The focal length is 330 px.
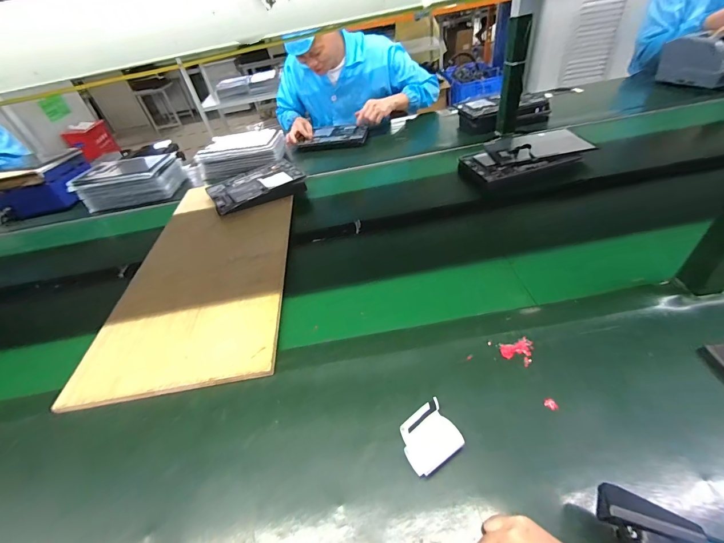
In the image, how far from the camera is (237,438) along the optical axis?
1.484ft

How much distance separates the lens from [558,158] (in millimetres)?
822

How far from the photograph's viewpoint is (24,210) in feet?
3.569

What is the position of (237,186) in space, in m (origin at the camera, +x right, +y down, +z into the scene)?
(-0.360, -0.246, 0.938)

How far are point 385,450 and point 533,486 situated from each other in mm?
173

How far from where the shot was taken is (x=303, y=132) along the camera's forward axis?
118.4cm

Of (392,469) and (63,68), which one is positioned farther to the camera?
(392,469)

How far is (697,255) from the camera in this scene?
0.480 metres

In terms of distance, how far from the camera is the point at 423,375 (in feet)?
1.562

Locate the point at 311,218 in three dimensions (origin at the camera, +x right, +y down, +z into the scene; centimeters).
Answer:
(-14.1, -15.1, 92.0)

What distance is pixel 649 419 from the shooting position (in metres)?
0.393

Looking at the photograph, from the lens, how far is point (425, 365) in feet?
1.592

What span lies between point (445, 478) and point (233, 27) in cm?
49.8

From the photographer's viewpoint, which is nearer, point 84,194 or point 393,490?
point 393,490

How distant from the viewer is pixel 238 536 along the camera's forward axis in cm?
37.4

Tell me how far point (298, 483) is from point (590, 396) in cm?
38.9

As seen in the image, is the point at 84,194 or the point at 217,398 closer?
the point at 217,398

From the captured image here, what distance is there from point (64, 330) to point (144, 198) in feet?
1.461

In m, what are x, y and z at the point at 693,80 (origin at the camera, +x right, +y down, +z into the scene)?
(1.116, -0.642, 1.097)

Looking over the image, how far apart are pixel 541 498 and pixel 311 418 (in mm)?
296

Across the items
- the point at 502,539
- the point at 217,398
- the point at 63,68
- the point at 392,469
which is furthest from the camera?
the point at 217,398

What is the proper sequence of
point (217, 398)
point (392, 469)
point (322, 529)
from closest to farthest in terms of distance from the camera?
point (322, 529), point (392, 469), point (217, 398)

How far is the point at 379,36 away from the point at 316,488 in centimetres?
131.9
